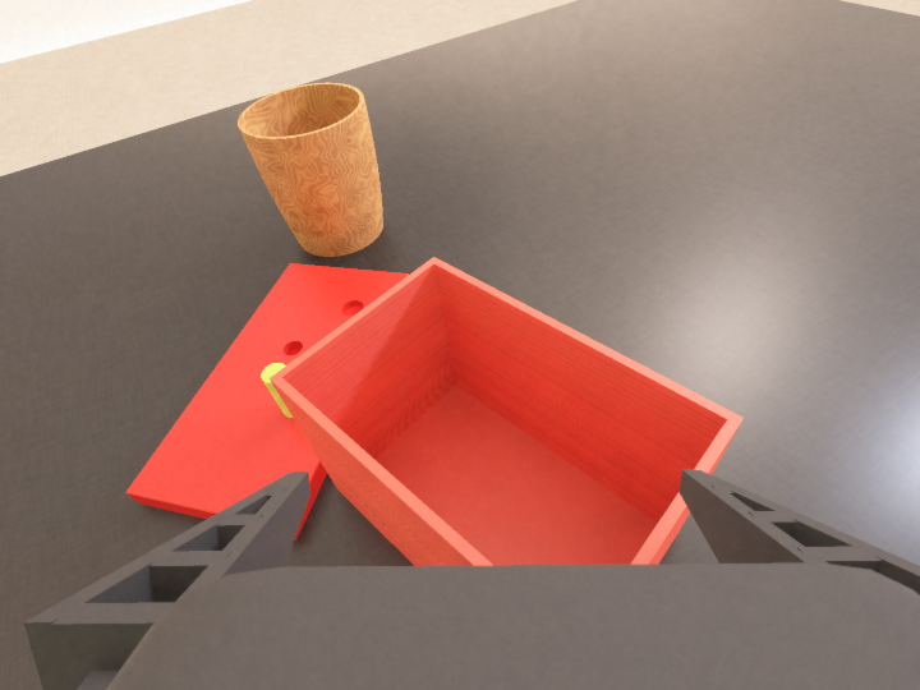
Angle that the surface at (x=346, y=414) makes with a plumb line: 0 degrees
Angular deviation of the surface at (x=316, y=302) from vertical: 90 degrees
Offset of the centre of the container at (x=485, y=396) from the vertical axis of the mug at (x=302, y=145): 240 millimetres
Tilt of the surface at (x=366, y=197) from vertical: 6 degrees
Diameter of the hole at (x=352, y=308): 13 millimetres
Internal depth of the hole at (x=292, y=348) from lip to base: 6 millimetres
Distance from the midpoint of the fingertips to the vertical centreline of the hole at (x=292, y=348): 169 millimetres
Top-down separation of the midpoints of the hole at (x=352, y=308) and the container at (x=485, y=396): 144 millimetres
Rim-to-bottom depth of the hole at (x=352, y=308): 4 millimetres
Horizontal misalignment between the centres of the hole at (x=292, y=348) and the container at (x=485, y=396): 141 millimetres
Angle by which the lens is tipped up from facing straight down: 42 degrees
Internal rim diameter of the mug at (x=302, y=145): 71 millimetres
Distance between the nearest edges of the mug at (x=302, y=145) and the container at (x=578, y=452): 131 millimetres
